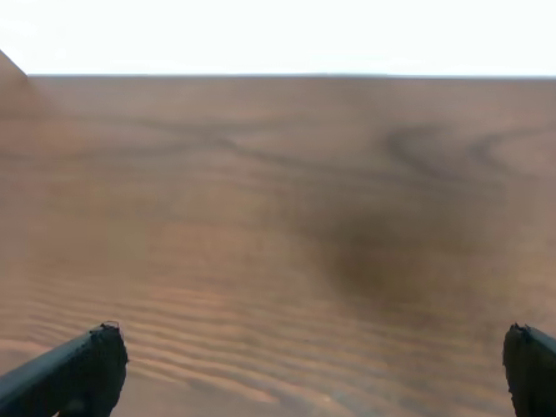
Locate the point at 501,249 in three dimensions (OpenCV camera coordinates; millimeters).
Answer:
(194, 35, 335)

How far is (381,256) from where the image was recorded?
0.358 meters

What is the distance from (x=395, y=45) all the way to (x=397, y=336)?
0.932ft

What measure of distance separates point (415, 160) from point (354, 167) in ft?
0.201

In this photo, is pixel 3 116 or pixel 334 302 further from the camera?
pixel 3 116

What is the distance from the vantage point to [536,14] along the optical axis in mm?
337

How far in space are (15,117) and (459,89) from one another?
0.562 metres

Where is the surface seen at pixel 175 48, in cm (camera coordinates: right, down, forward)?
(-11.9, -18.9, 48.5)

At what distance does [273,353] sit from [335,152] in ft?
0.680

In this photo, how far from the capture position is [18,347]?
1.309 feet

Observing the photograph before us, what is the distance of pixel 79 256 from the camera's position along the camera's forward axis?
0.433m

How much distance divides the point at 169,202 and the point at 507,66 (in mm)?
380

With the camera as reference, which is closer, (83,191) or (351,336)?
(351,336)

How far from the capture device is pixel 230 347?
0.352 meters

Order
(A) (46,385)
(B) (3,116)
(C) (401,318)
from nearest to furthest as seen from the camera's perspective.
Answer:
(A) (46,385)
(C) (401,318)
(B) (3,116)

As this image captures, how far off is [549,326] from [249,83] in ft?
1.310

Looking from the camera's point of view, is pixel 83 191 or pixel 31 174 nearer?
pixel 83 191

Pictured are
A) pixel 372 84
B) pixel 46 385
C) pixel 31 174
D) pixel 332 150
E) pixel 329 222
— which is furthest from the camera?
pixel 31 174

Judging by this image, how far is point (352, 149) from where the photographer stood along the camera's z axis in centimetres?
41.8

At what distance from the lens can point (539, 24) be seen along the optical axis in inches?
13.60

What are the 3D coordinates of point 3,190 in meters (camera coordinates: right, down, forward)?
(-0.323, -0.021, 0.504)

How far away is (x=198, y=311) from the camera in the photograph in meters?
0.374

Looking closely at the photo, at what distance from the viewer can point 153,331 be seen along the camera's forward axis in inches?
14.77
